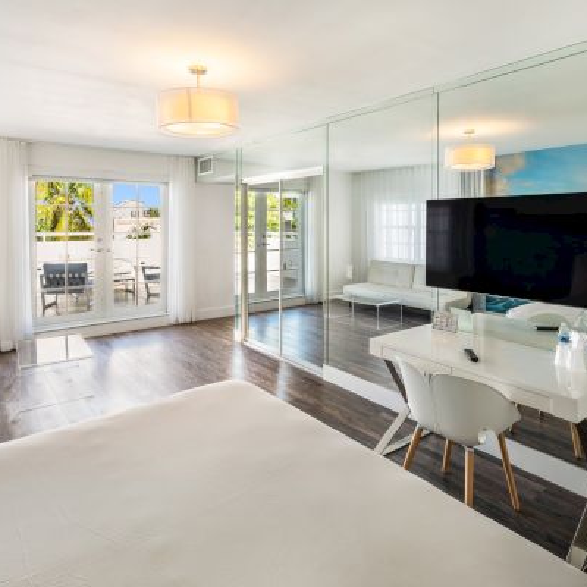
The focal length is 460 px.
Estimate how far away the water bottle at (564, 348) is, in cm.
233.2
